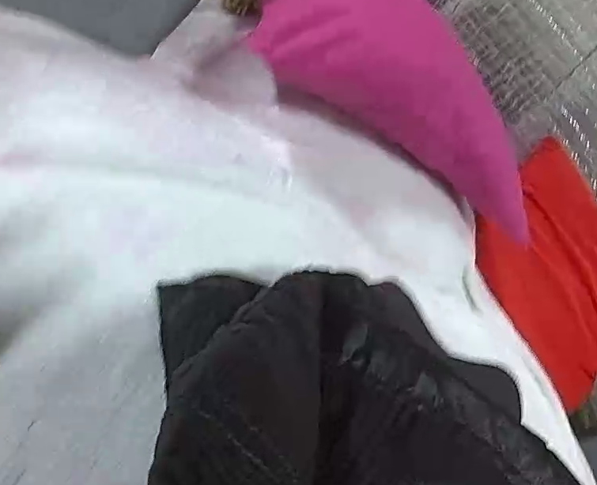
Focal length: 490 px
At what distance from the camera does point x=246, y=78 appear (meters)? Reply in plain English.
Answer:
It's roughly 0.509 m from the lens.
At what distance from the camera does point x=285, y=258 appear (meters)? Reply in plain English.
Answer:
It's roughly 0.338 m from the lens.
At what distance from the camera does point x=142, y=385 appear (meters)? Reply in plain English.
Answer:
It's roughly 0.191 m from the lens.
